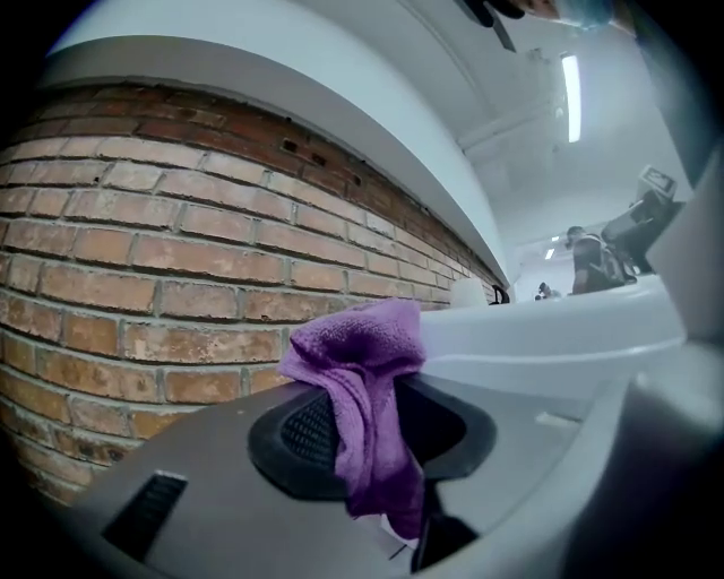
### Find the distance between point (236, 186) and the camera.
22.9 cm

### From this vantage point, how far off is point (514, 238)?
221.6 cm

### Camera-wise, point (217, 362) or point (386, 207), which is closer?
Point (217, 362)

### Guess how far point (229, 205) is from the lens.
22.0 cm

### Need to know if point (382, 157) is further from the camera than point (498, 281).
No

